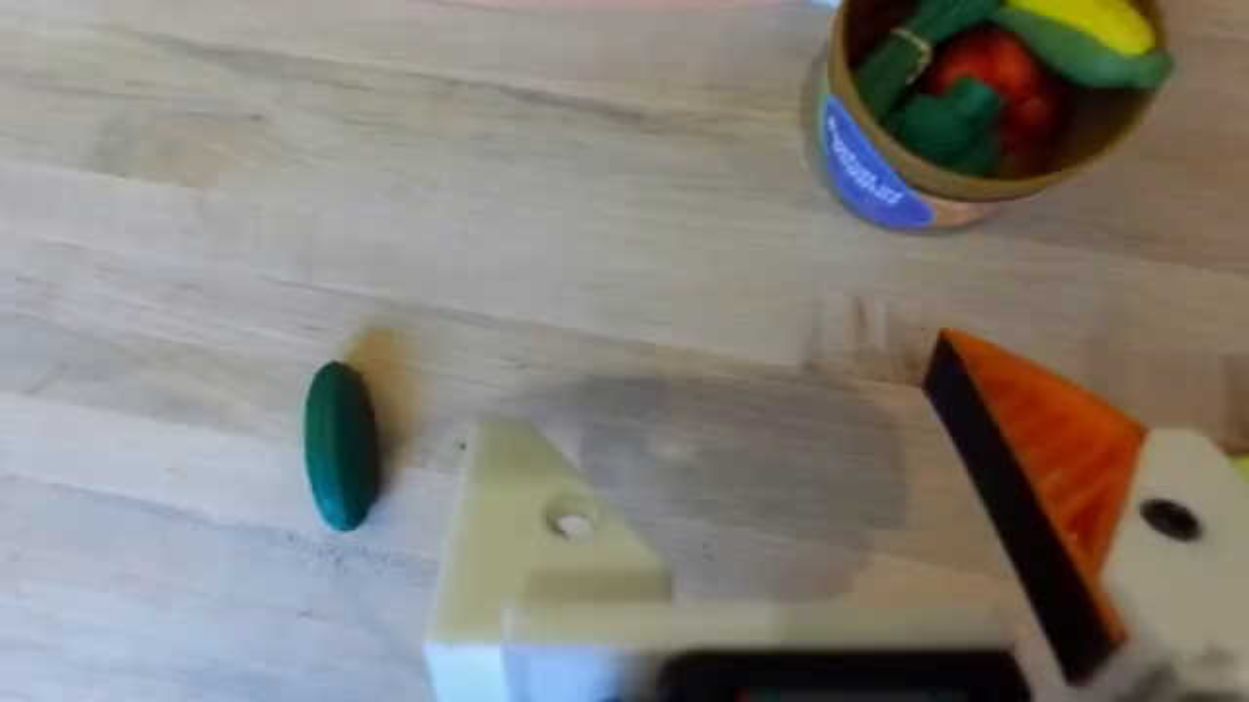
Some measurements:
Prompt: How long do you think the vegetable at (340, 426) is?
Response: Approx. 8.7 centimetres.

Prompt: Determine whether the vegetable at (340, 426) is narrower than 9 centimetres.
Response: Yes.

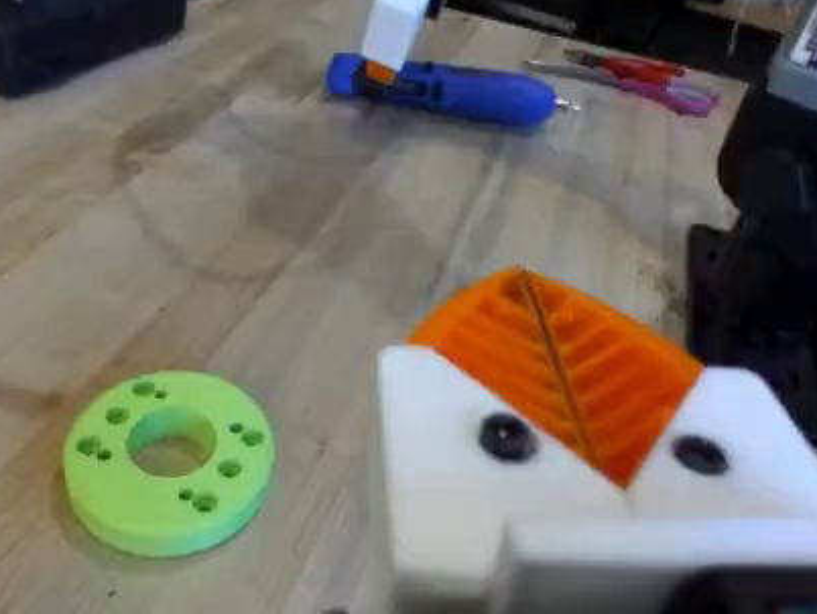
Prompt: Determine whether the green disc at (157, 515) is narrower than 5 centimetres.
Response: No.

